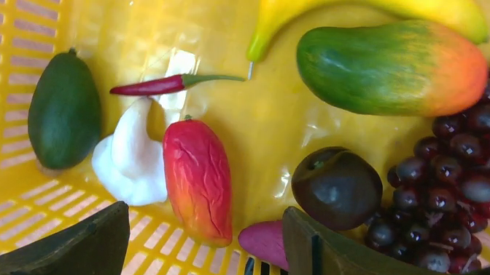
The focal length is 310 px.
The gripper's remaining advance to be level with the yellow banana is 127 mm.
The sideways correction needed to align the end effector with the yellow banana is 162 mm right.
